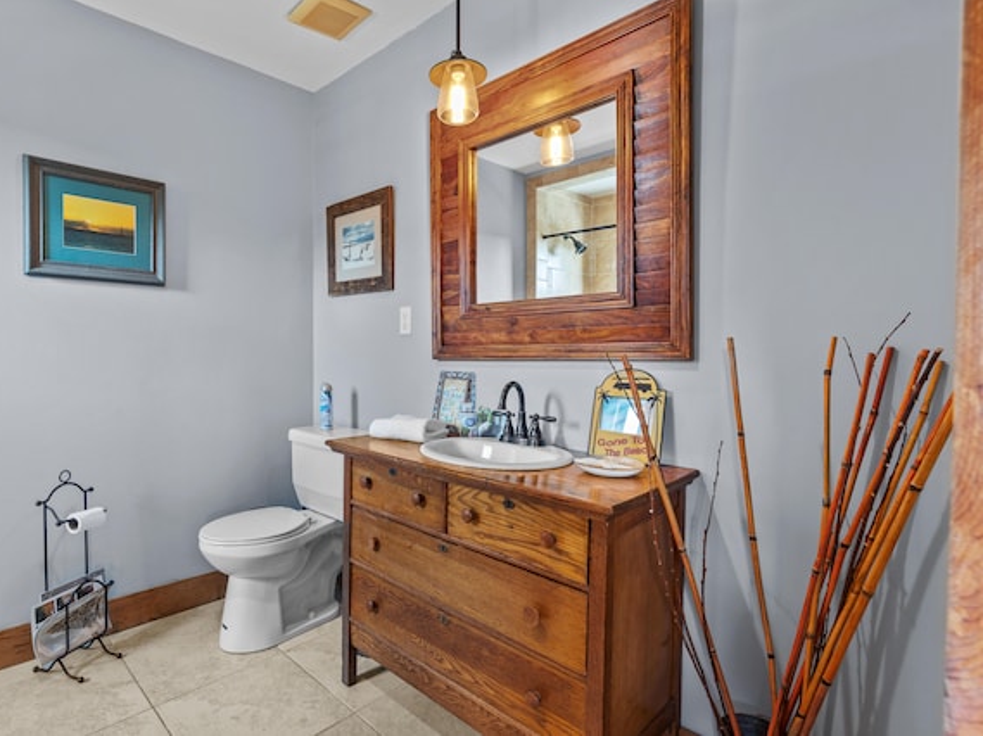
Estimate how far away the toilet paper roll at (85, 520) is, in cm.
196.7
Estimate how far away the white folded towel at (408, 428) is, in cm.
184.2
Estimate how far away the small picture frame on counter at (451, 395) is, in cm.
206.8
